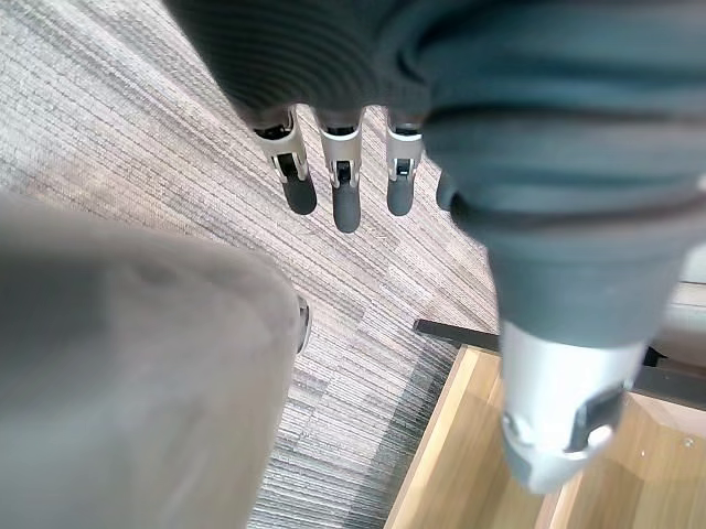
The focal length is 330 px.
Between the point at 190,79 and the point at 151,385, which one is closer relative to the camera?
the point at 151,385

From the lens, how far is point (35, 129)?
0.31m

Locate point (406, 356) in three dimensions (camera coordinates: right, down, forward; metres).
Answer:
(0.073, 0.138, 0.558)

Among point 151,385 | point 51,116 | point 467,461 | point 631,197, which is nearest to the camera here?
point 631,197

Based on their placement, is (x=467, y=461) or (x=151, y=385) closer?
(x=151, y=385)

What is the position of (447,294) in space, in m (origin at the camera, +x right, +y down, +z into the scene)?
(0.153, 0.038, 0.605)

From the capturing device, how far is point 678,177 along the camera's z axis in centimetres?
4.0

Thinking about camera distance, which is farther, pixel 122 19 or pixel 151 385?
pixel 122 19

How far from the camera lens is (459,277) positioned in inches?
24.48

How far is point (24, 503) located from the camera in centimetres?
9.1

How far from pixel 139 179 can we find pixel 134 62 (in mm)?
120

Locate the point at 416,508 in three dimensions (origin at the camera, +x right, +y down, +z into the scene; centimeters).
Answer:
(7.1, 31.0, 44.2)

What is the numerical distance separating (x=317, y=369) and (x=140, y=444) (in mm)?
360

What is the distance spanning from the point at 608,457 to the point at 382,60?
0.43 meters

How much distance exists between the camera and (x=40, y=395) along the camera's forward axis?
0.10 metres

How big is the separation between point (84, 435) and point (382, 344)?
447 mm

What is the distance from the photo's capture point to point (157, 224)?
1.198 ft

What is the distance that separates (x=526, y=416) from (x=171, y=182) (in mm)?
412

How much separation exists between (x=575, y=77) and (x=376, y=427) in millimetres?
560

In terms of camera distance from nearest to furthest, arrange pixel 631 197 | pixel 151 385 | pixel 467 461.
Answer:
pixel 631 197, pixel 151 385, pixel 467 461

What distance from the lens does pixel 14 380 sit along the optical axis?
0.321ft

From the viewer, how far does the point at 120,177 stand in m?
0.35

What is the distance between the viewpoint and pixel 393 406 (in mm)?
546
